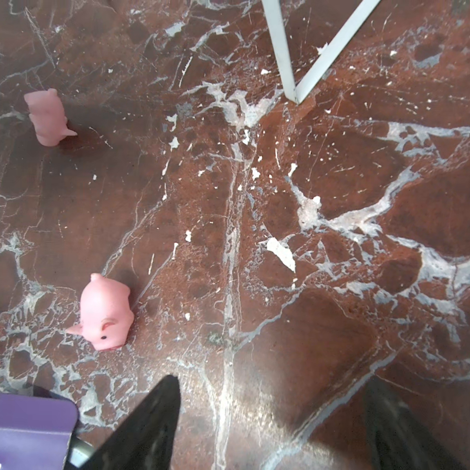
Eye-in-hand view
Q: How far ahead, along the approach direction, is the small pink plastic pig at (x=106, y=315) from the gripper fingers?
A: About 3.0 inches along the axis.
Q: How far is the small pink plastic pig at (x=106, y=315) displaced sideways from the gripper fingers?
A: 4.2 inches to the left, roughly.
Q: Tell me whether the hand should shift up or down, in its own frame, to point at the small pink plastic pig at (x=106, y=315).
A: The gripper should go down.
